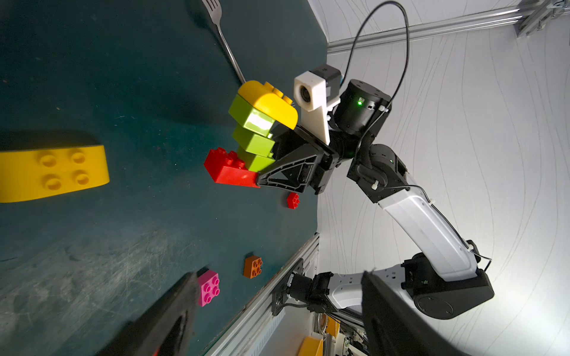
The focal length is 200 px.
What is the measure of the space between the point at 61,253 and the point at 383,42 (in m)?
0.94

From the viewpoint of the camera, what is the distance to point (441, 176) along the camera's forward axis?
0.67 m

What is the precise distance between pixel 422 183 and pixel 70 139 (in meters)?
0.85

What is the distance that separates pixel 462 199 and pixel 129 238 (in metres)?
0.87

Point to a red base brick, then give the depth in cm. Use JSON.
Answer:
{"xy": [228, 171], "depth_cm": 20.8}

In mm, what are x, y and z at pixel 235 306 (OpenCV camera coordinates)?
(-90, 246, 388)

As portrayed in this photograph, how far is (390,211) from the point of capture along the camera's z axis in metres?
0.32

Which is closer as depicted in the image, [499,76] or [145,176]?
[145,176]

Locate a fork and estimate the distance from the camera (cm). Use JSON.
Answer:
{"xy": [221, 33], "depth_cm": 29.0}

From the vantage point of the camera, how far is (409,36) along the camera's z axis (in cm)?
69.1

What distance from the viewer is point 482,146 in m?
0.62

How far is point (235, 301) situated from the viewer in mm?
389

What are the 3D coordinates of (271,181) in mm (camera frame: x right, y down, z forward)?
(-13, 12, 253)

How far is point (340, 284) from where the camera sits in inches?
19.85

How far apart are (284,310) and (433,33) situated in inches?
37.72

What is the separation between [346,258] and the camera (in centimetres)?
81.0

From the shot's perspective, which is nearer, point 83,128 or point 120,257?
point 83,128

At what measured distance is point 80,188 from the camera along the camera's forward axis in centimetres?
16.0

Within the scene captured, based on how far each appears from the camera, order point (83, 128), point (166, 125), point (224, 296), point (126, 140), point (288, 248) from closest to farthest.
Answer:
point (83, 128), point (126, 140), point (166, 125), point (224, 296), point (288, 248)
